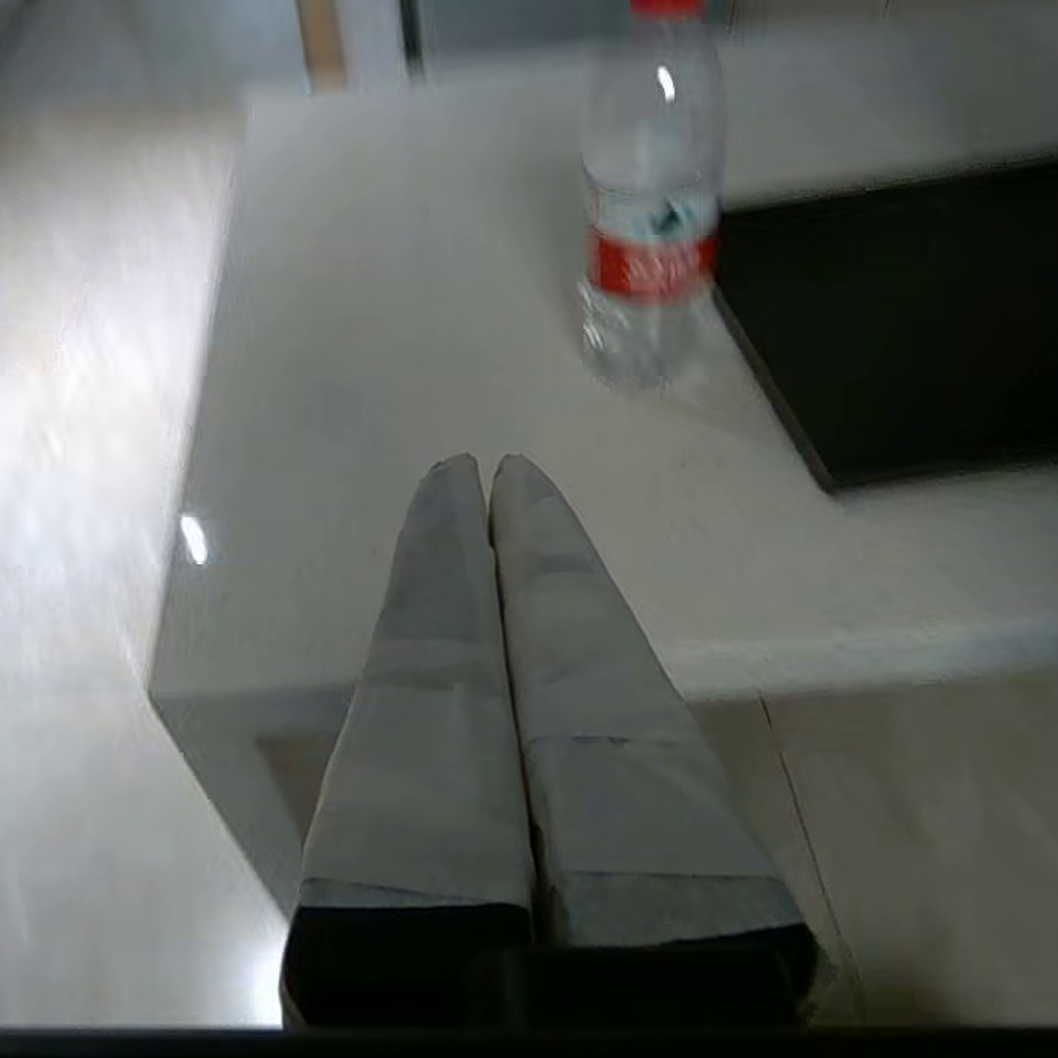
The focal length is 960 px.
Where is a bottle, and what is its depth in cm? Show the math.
Position in the image: (653, 108)
Endpoints: (587, 192), (718, 193)
Span in the image = √((718 − 587)² + (193 − 192)²) = 131 px
Real span ≈ 6.1 cm
Distance = focal length × real span / span in the image = 960 × 6.1 / 131 = 44.7 cm
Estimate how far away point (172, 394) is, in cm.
203.2
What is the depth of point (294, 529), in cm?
49.4
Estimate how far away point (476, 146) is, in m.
0.75
